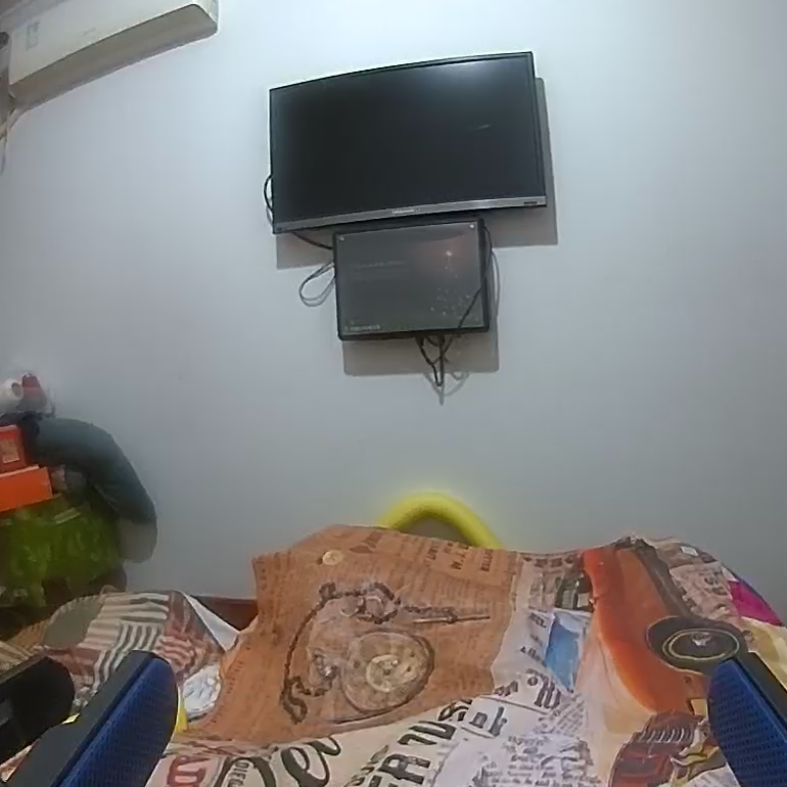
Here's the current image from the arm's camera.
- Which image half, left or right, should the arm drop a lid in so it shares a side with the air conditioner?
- Left.
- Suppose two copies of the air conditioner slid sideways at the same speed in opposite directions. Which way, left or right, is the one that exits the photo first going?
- Left.
